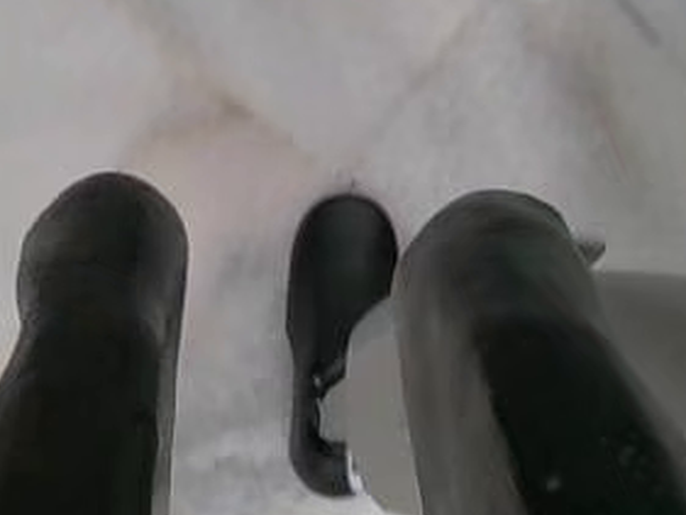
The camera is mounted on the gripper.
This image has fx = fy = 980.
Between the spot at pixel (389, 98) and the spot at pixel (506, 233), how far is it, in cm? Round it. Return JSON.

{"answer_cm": 51}

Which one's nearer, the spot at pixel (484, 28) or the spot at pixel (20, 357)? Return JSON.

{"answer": "spot at pixel (20, 357)"}

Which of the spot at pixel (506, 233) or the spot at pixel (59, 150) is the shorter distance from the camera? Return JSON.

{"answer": "spot at pixel (506, 233)"}

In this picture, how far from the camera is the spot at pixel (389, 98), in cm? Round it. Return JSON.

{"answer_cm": 60}

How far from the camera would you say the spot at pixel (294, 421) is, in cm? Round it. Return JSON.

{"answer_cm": 59}

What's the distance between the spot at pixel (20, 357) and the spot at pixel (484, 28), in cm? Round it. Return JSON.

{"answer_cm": 56}

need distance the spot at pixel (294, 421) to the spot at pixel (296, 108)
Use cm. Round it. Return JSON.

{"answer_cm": 19}

